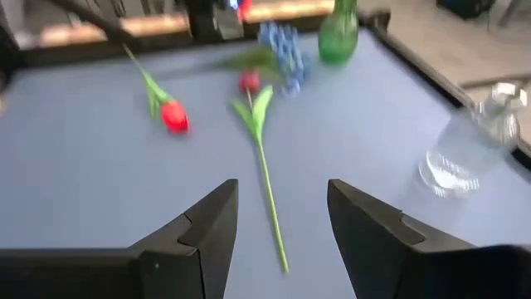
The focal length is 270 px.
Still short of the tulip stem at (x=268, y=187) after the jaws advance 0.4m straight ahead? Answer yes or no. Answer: No.
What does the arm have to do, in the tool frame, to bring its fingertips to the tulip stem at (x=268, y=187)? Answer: 0.005m left, 0.107m down, 0.197m forward.
